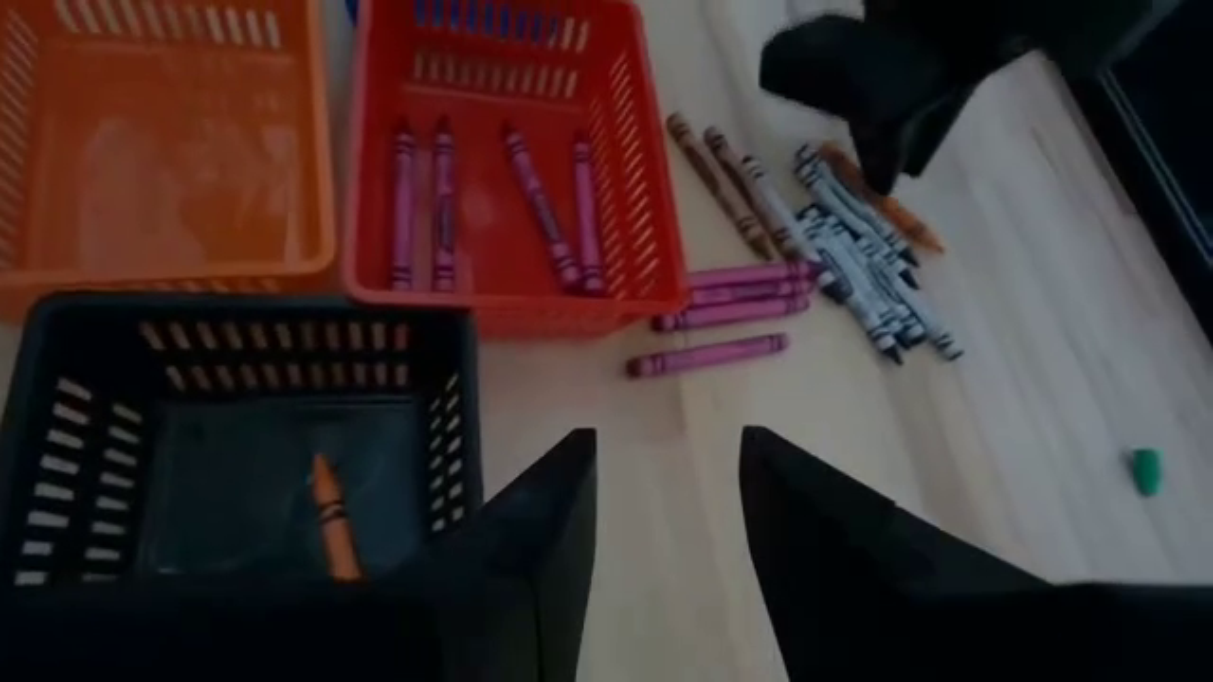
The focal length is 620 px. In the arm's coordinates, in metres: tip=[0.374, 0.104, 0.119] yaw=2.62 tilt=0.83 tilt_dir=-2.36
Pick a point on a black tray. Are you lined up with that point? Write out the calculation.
Black tray: pixel (114, 436)
Going straight down, the gripper lands at: (543, 541)
Gap right in the image ≈ -0.133 m
Gap up in the image ≈ 0.021 m
Image right, in the arm's axes = (cos(yaw), sin(yaw)) = (cos(2.62), sin(2.62)) = (-0.867, 0.498)
Image up, in the arm's axes = (-sin(yaw), cos(yaw)) = (-0.498, -0.867)
Move = gap right · image right + gap up · image up = -0.133 · (-0.867, 0.498) + 0.021 · (-0.498, -0.867) = (0.105, -0.084) m
Goal = tip + move = (0.374, 0.104) + (0.105, -0.084) = (0.479, 0.020) m
Length of the move = √(0.105² + (-0.084)²) = 0.134 m
Lined up (within 0.02 m)? 0.134 ≥ 0.02, so no
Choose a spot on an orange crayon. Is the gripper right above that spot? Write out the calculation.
Orange crayon: pixel (326, 512)
Going straight down, the gripper lands at: (543, 541)
Gap right in the image ≈ -0.073 m
Gap up in the image ≈ 0.005 m
Image right, in the arm's axes = (cos(yaw), sin(yaw)) = (cos(2.62), sin(2.62)) = (-0.867, 0.498)
Image up, in the arm's axes = (-sin(yaw), cos(yaw)) = (-0.498, -0.867)
Move = gap right · image right + gap up · image up = -0.073 · (-0.867, 0.498) + 0.005 · (-0.498, -0.867) = (0.061, -0.041) m
Goal = tip + move = (0.374, 0.104) + (0.061, -0.041) = (0.435, 0.063) m
Length of the move = √(0.061² + (-0.041)²) = 0.073 m
Lined up (within 0.02 m)? 0.073 ≥ 0.02, so no
